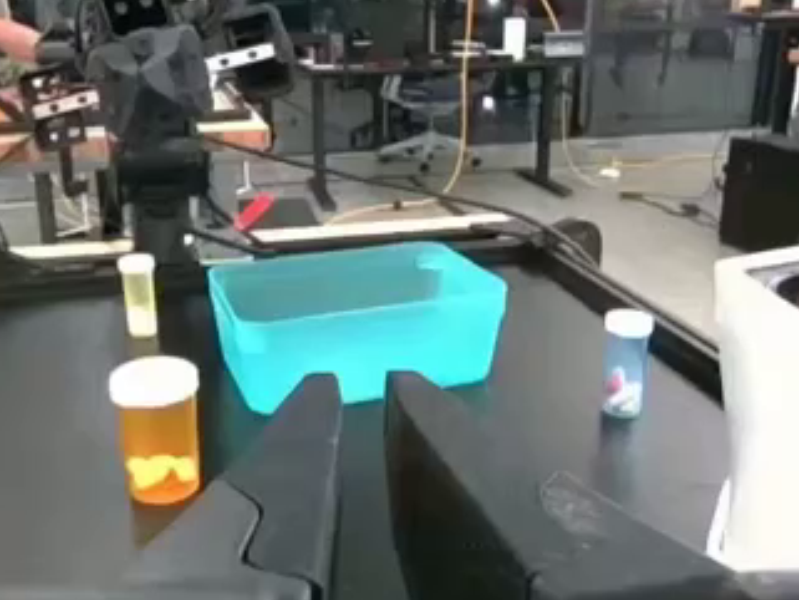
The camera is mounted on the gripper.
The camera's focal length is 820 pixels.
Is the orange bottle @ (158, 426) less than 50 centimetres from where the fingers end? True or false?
true
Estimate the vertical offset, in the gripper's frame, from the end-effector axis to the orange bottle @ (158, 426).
15.7 centimetres down
